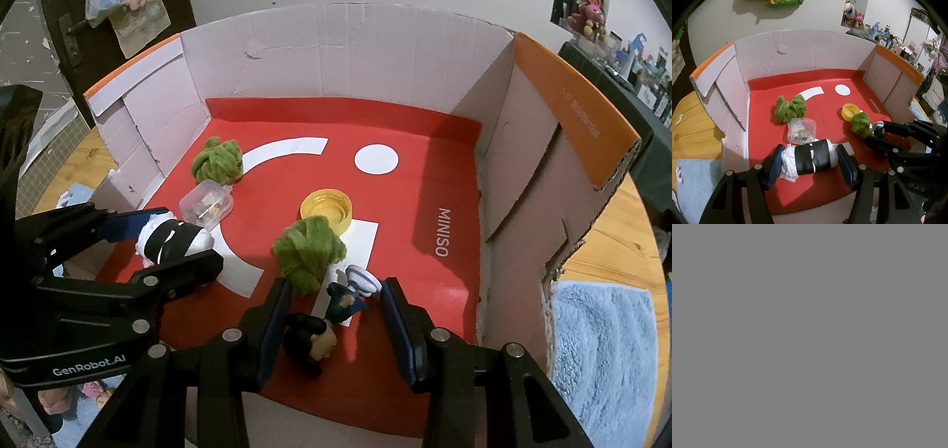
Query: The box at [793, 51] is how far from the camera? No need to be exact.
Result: 6 inches
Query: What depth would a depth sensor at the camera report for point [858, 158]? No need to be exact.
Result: 5 inches
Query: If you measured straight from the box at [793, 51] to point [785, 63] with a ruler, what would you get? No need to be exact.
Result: 1 inch
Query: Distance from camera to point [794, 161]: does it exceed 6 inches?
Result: no
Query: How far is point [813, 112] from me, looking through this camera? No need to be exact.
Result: 6 inches
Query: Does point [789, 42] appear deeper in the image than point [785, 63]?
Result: no
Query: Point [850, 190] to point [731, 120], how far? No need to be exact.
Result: 6 inches
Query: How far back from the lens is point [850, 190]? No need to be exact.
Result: 4 inches
